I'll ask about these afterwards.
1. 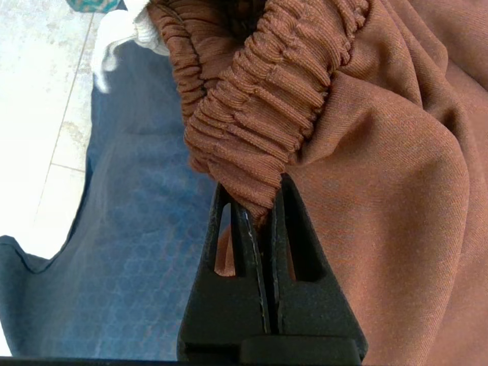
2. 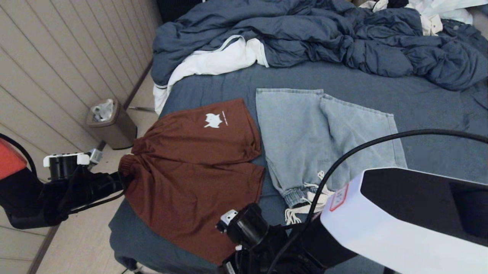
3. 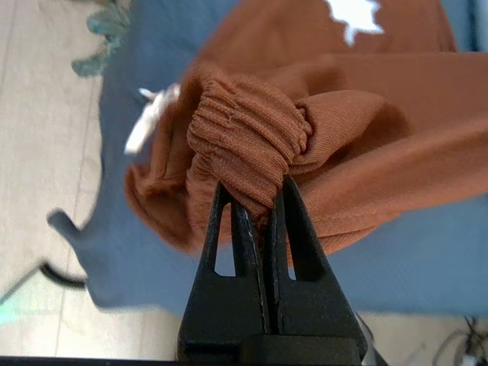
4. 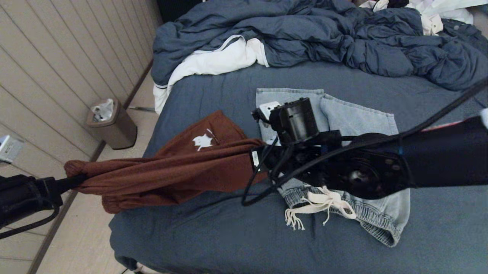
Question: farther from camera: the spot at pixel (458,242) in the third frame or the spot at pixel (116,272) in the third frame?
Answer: The spot at pixel (458,242) in the third frame

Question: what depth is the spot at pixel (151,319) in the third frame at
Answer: 85.3 centimetres

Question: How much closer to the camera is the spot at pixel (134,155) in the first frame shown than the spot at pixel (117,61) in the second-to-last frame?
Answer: 19.9 centimetres

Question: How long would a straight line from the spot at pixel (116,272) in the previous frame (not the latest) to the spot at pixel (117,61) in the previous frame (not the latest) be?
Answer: 23.9 centimetres

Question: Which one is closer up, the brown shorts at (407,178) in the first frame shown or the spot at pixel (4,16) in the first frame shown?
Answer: The brown shorts at (407,178) in the first frame shown

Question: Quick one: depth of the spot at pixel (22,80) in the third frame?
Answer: 77.2 centimetres

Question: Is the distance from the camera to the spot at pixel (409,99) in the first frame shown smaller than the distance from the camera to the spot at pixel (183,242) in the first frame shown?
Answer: Yes

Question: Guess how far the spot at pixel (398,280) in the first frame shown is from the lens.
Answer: 13.4 centimetres

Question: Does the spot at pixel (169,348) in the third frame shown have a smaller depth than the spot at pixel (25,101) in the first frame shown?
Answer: No

